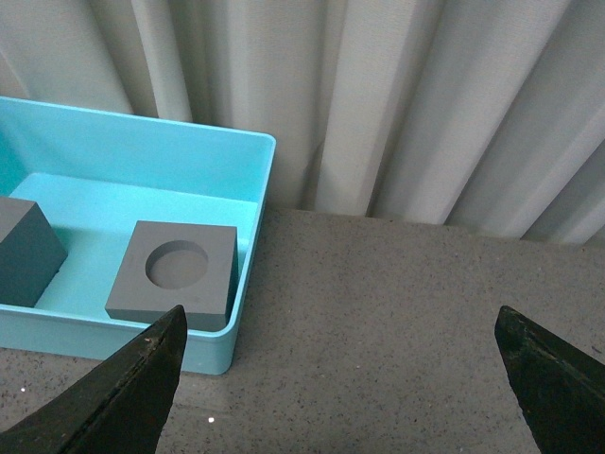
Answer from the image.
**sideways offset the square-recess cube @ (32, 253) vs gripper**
left 25.9 centimeters

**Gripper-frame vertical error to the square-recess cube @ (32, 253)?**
down 12.0 centimeters

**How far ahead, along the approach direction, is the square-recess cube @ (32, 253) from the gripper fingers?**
~21.1 centimeters

